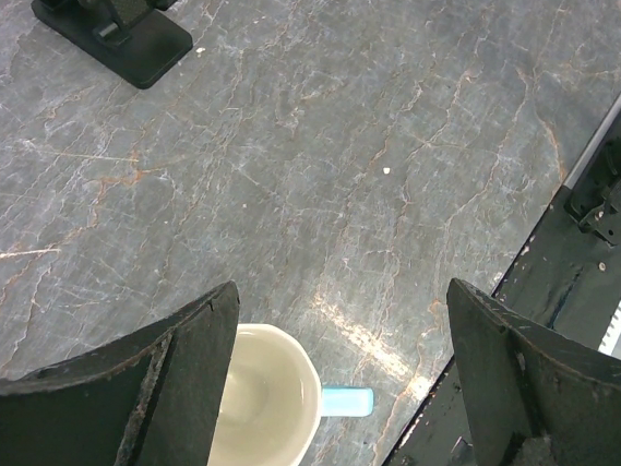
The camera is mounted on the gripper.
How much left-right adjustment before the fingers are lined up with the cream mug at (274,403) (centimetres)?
left: 4.2 centimetres
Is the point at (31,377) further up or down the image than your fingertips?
down
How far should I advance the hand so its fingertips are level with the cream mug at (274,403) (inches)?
0.2 inches
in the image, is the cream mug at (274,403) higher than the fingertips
no
